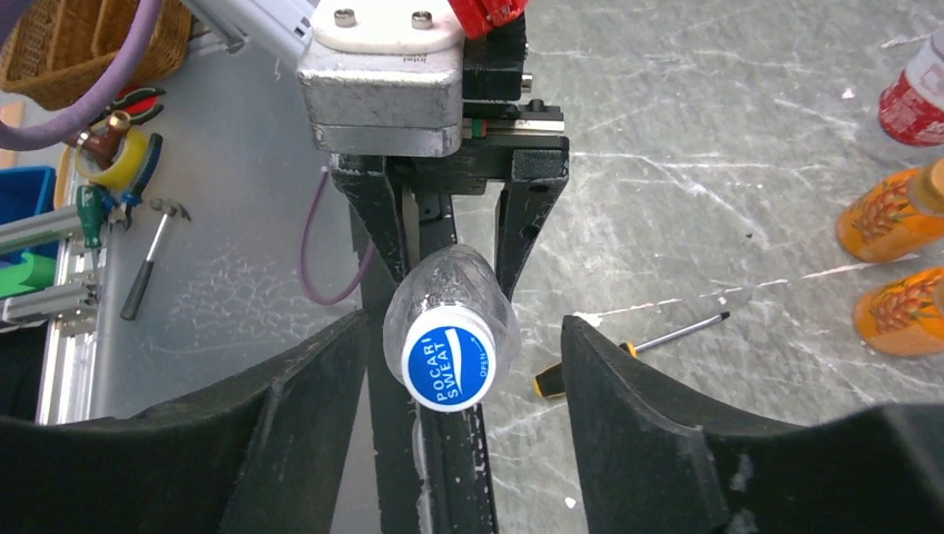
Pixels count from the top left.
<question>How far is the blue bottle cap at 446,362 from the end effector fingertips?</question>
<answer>1.3 cm from the fingertips.</answer>
